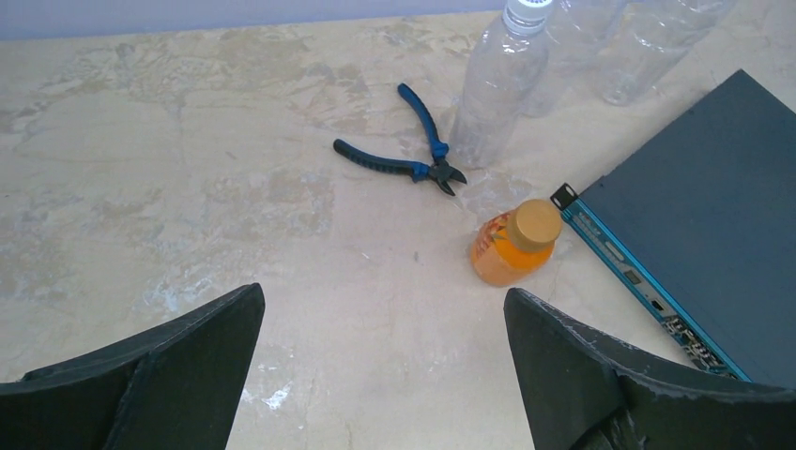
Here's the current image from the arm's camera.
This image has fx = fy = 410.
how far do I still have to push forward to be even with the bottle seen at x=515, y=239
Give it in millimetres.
Roughly 133 mm
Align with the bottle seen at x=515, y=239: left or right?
Right
